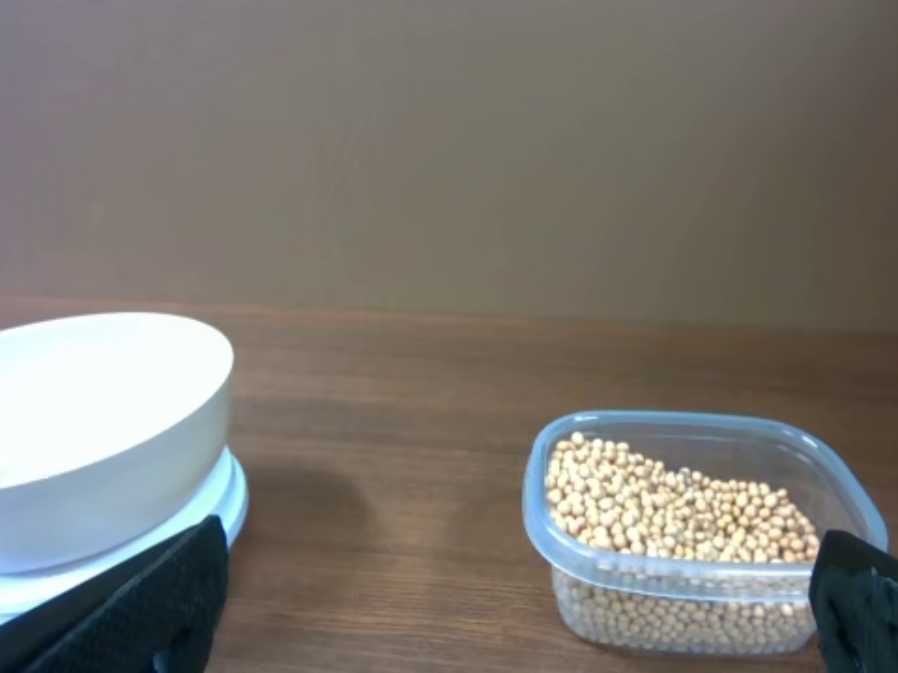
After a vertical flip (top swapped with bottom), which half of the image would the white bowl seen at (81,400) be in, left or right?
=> Left.
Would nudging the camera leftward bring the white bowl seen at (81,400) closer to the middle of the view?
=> Yes.
